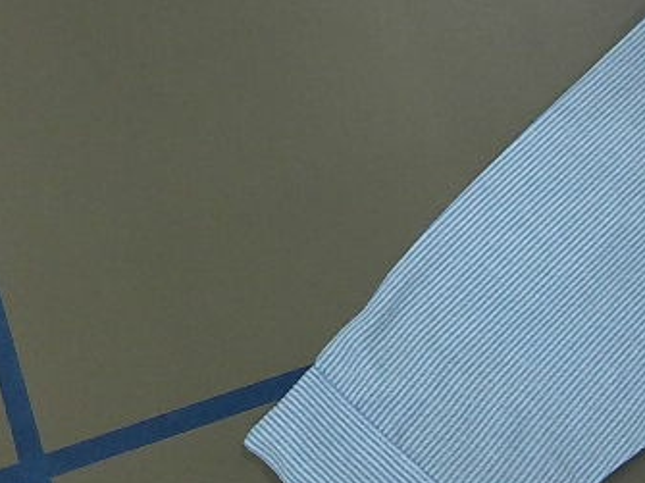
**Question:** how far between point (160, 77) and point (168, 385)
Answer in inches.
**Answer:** around 5.4 inches

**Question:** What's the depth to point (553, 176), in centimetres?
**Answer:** around 40.9 centimetres

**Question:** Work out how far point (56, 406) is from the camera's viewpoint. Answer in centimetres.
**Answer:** around 37.1 centimetres

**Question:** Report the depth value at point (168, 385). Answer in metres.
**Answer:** around 0.377 metres

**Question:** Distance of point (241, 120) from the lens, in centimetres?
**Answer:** around 40.6 centimetres

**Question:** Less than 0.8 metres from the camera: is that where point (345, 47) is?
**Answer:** yes

